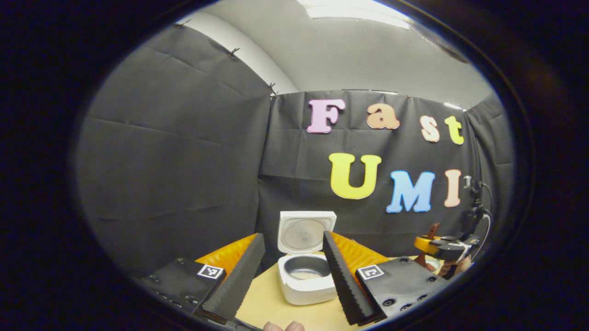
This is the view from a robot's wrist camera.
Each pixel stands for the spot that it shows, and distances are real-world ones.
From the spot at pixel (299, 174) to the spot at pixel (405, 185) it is 31 inches.
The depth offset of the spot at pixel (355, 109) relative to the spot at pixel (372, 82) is -45 inches.
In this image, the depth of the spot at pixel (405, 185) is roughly 31 inches.
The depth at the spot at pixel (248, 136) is 40 inches.
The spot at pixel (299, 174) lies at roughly 42 inches from the camera.
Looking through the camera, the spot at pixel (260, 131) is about 46 inches away.
